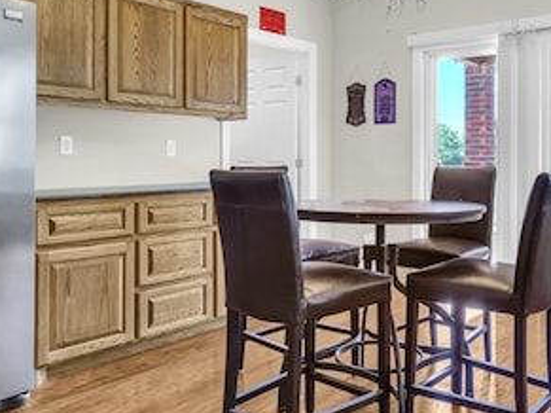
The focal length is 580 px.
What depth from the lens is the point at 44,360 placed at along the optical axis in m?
3.04

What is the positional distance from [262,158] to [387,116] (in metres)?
1.25

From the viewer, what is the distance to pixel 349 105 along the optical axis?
5.18 m

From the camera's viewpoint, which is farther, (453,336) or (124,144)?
(124,144)

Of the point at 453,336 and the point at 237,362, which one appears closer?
the point at 237,362

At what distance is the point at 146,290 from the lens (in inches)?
135

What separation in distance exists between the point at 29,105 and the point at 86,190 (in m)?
0.58

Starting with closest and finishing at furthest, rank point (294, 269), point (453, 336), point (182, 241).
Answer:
point (294, 269) → point (453, 336) → point (182, 241)

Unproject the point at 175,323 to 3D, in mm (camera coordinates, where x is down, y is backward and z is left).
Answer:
(667, -3557, 555)

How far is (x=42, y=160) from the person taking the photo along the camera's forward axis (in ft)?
11.5

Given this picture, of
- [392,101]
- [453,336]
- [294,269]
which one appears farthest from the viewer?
[392,101]

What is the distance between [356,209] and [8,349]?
1.65 meters

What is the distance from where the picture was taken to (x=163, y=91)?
12.0ft

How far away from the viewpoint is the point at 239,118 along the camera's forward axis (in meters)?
4.21

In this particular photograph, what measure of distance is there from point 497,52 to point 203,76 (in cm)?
221

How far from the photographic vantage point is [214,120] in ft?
14.4

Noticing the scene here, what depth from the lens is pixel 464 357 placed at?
240 cm

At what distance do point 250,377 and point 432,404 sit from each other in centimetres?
91

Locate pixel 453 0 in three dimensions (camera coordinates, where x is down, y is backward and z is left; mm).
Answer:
(-1663, -4382, -1438)

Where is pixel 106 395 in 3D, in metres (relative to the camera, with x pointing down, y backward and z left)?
(0.86, -2.91, 0.75)

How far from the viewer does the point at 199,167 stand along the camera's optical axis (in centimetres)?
433

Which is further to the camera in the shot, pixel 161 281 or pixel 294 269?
pixel 161 281

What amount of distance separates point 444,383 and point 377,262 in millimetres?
694
